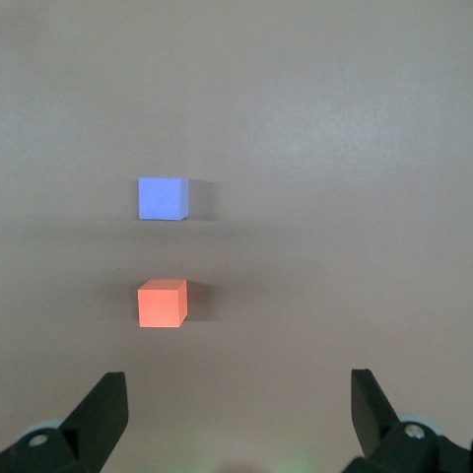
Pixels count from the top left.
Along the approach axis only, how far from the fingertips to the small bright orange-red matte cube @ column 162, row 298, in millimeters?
For the fingertips to be even with the small bright orange-red matte cube @ column 162, row 298, the arm must advance 412 millimeters.

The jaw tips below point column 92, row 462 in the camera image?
No.

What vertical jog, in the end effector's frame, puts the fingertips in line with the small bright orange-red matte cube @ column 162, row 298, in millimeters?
The up/down move of the end effector in its own frame that lines it up with the small bright orange-red matte cube @ column 162, row 298 is 80 millimeters down.

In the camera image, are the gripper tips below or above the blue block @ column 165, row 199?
In the camera image, the gripper tips are below the blue block @ column 165, row 199.

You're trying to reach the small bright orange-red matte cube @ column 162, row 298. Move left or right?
Compared with the jaws, the small bright orange-red matte cube @ column 162, row 298 is off to the left.

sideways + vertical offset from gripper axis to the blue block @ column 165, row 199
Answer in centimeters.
Aligning the claw with the blue block @ column 165, row 199 in gripper coordinates takes 12.9 centimeters to the left and 7.0 centimeters up.

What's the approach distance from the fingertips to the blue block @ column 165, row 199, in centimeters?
The axial distance from the jaws to the blue block @ column 165, row 199 is 40.0 centimeters.

